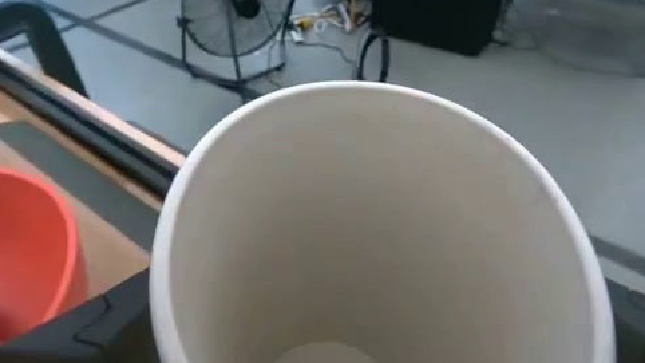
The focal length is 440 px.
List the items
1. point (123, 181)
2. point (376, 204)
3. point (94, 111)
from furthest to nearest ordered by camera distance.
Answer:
point (94, 111), point (123, 181), point (376, 204)

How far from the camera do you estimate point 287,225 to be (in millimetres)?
125

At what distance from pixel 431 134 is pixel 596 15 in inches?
102.20

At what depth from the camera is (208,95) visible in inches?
77.81

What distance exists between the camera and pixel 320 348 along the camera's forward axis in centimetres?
15.1

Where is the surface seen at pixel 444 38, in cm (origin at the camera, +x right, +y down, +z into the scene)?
(61.4, -72.0, 219.3)

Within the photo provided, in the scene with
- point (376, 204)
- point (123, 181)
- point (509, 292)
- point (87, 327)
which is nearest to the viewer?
point (87, 327)

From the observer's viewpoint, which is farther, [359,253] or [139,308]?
[359,253]

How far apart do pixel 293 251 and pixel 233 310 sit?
26 millimetres

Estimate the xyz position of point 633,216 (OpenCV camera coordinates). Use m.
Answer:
(1.005, 0.112, 1.418)

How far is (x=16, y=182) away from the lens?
20.5 centimetres

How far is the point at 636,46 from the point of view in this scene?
2.11m

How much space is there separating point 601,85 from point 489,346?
2.26m

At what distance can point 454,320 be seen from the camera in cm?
12.0

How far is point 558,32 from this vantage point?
223.8cm

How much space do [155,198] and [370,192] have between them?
0.21 m

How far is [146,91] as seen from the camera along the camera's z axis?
79.05 inches

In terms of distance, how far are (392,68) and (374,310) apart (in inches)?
80.92

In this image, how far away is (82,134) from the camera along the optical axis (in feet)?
1.06

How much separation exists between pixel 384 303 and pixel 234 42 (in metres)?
2.00

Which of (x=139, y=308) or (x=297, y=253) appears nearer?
(x=139, y=308)

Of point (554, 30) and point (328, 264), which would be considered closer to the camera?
point (328, 264)

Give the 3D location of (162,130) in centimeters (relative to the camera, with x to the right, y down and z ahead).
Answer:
(-66.9, -21.2, 179.3)
